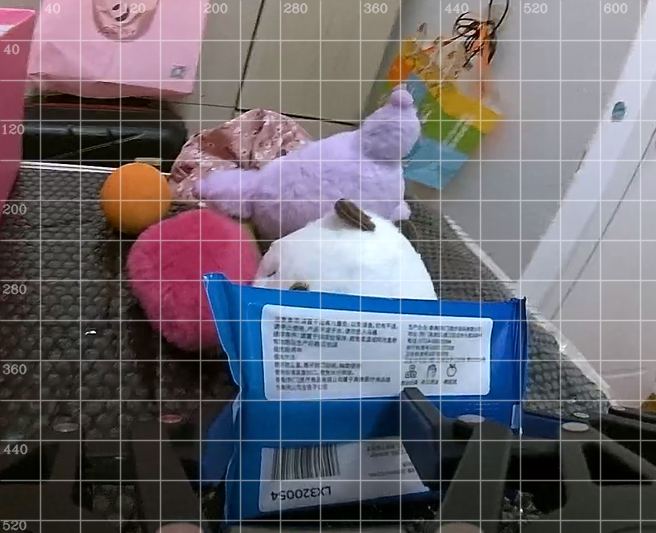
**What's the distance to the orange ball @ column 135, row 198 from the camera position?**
24 cm

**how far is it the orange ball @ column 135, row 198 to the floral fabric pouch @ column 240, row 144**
7 cm

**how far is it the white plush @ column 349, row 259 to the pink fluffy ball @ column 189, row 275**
6 cm

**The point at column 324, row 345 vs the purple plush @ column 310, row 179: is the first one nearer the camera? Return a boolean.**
True

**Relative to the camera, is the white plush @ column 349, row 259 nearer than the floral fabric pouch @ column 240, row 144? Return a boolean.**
True

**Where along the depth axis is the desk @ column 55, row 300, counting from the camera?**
20 cm

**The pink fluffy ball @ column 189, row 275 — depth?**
19 cm

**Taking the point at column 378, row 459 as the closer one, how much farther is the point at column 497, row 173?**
66 cm

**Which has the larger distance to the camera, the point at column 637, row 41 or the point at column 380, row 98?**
The point at column 380, row 98

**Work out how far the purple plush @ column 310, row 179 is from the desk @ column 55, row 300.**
13 cm

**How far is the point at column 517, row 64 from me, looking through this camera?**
77 cm

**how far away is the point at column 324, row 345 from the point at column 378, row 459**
4 cm

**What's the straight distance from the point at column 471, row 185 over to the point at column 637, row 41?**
43 cm

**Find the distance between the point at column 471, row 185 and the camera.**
88 cm

